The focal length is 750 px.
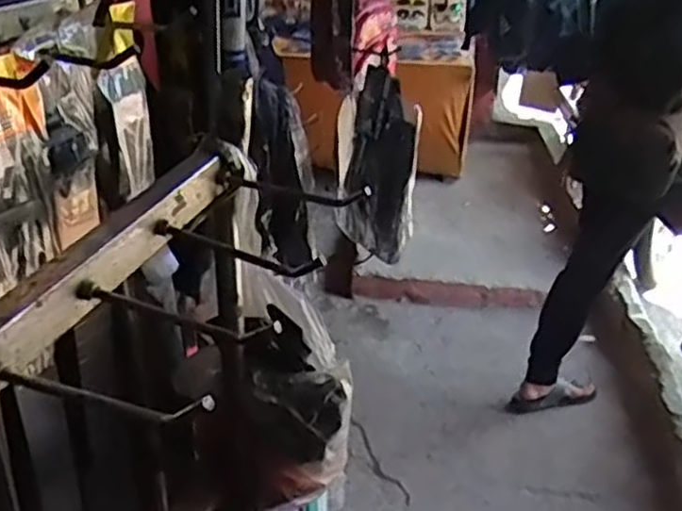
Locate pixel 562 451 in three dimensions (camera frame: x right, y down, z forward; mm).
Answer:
(625, 552, 2124)

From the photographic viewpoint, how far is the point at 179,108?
674 mm

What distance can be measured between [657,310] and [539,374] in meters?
0.677

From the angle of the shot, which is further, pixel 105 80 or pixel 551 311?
pixel 551 311

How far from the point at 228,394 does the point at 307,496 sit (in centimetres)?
11.4

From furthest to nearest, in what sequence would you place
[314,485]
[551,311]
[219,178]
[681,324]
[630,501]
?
1. [681,324]
2. [551,311]
3. [630,501]
4. [314,485]
5. [219,178]

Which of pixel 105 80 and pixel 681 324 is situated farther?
pixel 681 324

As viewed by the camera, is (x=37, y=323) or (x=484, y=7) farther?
(x=484, y=7)

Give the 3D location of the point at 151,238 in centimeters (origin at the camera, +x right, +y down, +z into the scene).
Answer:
(-10.5, -1.0, 41.7)

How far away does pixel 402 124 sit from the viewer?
0.751m

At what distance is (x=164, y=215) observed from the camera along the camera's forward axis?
428mm

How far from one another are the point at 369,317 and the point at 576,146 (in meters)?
1.054

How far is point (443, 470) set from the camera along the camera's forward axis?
210.7 cm

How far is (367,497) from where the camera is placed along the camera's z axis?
2.007 meters

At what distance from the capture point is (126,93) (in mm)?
526

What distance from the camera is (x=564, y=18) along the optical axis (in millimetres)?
2123

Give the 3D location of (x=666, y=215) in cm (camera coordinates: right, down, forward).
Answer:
(90.3, -11.1, 209.1)

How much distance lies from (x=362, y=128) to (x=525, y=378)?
171.5 centimetres

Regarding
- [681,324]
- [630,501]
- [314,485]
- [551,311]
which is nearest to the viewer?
[314,485]

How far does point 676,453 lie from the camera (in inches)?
79.29

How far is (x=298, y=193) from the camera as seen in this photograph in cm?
75.6

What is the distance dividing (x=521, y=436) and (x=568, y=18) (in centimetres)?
121.0

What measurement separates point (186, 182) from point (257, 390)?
20.1 centimetres
